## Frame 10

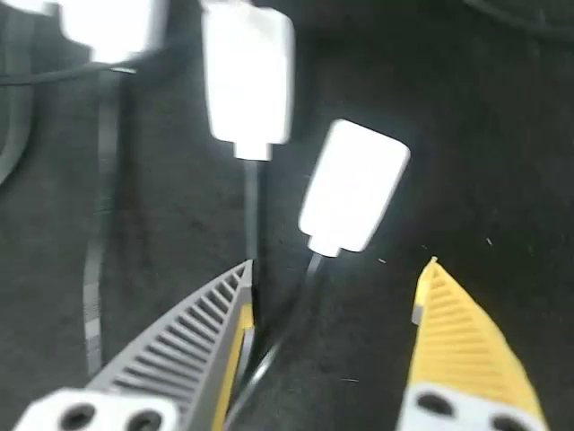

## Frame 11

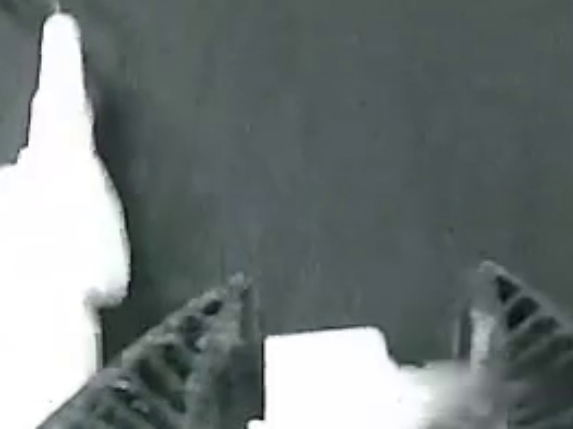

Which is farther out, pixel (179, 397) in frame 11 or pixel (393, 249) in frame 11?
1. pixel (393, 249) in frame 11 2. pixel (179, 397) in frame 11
1
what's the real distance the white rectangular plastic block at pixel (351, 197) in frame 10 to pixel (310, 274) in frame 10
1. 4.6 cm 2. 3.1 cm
1
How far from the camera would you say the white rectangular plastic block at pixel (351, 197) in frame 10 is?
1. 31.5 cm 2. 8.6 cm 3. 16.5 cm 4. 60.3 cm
3
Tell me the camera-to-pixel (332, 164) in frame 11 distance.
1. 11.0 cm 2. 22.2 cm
2
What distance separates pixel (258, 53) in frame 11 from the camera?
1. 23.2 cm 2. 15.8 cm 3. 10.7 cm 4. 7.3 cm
1
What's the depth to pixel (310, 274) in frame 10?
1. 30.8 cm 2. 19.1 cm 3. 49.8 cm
2
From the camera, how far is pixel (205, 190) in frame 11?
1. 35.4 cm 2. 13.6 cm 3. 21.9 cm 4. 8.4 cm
3
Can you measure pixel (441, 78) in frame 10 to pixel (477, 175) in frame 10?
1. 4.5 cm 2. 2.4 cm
1
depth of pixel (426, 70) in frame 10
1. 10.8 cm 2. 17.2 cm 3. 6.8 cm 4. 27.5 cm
2
